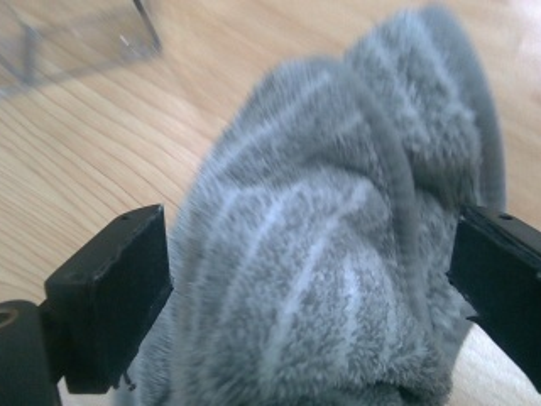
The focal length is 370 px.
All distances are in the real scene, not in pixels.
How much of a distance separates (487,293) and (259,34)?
0.603ft

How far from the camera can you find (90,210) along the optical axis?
18.2 centimetres

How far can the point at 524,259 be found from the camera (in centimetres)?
7.1

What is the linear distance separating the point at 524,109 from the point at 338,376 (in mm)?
160

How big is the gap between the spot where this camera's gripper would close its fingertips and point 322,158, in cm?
6.3

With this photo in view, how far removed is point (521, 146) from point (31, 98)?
0.858ft

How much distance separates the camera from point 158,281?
9.2 centimetres

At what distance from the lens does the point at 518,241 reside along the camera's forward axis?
0.07 meters

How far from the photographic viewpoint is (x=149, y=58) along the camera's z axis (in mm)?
214

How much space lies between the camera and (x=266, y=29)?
0.21 metres

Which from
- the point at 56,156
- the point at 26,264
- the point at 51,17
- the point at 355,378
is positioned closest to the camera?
the point at 355,378

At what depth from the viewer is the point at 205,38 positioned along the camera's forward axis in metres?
0.21

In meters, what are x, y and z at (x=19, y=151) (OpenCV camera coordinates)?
(-0.135, -0.028, 0.199)

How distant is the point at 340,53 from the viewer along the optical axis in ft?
0.66

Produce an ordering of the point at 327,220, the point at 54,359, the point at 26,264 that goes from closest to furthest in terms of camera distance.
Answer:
the point at 54,359 → the point at 327,220 → the point at 26,264

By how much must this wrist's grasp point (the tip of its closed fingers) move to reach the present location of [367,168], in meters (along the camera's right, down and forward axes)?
(0.033, -0.022, 0.052)

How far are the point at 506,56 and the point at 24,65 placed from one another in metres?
0.27

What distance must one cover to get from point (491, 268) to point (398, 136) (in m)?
0.10

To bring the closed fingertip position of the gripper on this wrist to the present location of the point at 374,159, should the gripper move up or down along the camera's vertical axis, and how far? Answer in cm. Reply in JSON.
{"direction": "up", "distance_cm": 2.6}

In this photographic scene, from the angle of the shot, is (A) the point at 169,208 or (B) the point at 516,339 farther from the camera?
(A) the point at 169,208

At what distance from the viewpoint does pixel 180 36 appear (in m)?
0.22

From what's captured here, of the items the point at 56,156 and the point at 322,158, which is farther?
the point at 56,156

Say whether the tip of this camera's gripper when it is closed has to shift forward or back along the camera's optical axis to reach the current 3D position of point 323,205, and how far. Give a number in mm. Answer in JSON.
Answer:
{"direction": "forward", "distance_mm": 46}

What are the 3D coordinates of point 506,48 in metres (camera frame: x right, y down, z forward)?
(0.125, -0.082, 0.191)

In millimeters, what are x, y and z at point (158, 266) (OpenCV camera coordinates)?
(-28, 16, 92)

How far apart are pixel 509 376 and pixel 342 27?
18.7cm

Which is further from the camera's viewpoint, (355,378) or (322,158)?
(322,158)
